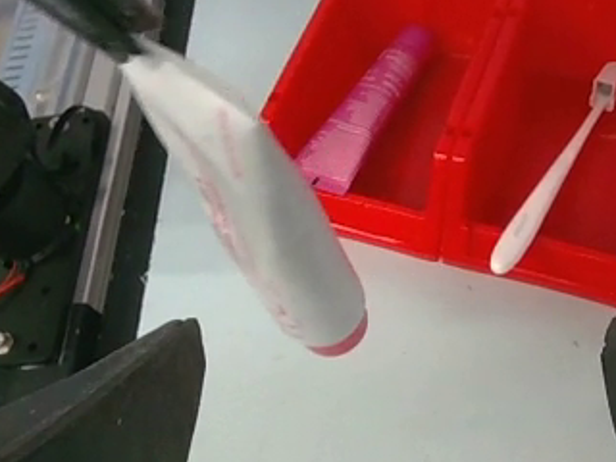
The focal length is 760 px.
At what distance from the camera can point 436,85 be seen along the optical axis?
52.2cm

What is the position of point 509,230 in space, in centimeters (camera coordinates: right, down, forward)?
(10.9, -0.1, 39.9)

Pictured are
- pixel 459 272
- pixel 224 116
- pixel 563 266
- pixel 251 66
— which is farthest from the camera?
pixel 251 66

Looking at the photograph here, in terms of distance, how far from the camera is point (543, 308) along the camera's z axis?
16.85 inches

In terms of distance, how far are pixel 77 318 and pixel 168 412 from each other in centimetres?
40.0

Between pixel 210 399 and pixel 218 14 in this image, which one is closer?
pixel 210 399

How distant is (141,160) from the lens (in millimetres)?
581

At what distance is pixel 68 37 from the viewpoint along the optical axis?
66.3cm

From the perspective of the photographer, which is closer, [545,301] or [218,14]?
[545,301]

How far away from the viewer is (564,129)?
473 millimetres

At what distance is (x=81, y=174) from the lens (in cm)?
56.5

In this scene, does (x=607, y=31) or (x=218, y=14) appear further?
(x=218, y=14)

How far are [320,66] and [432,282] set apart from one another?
0.15 meters

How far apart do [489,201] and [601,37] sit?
0.407 ft

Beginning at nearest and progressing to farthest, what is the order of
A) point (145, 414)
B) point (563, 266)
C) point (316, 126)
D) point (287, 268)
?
point (145, 414)
point (287, 268)
point (563, 266)
point (316, 126)

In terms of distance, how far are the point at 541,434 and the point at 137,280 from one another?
28.6cm

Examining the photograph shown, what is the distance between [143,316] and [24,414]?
416 millimetres

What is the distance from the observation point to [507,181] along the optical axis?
465mm

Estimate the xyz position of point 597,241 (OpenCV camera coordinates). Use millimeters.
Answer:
(172, 6, 431)

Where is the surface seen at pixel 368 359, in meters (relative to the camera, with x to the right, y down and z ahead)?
(0.036, 0.076, 0.446)

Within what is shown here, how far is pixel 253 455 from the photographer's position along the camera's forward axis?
439 millimetres

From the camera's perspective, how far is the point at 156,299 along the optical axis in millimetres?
511

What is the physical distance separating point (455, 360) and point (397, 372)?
0.113ft
